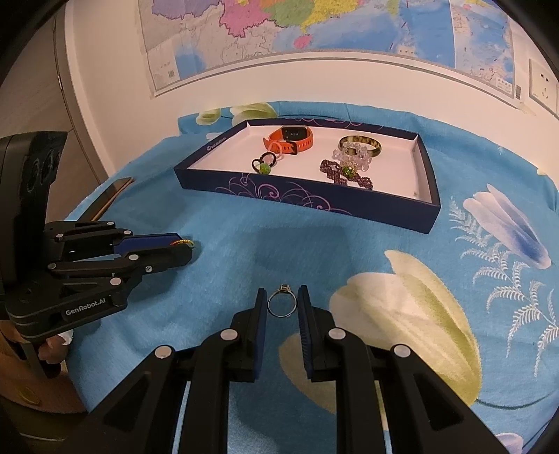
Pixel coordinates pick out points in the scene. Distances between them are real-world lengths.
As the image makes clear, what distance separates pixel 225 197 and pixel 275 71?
1.034 ft

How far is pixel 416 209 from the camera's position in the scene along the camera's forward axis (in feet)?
0.474

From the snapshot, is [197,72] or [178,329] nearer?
[178,329]

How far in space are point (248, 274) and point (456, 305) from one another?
0.512ft

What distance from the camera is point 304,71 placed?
0.312m

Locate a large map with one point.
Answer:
(314, 31)

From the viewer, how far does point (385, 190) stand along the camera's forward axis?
20.1 cm

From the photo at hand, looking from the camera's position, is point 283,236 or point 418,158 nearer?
point 283,236

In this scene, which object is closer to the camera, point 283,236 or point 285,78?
point 283,236

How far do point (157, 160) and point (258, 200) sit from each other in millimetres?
306

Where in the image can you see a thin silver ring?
(282,304)

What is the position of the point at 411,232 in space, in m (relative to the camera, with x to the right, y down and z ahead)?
(0.112, -0.008, 0.160)

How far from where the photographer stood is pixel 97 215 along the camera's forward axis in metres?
0.255

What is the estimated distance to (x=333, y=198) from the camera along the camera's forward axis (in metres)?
0.177

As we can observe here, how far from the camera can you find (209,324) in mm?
130

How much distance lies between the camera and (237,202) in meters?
0.220

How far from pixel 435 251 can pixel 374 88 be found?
1.034 ft

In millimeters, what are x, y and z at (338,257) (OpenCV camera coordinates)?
(42, 12, 155)

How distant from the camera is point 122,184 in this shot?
0.308 m
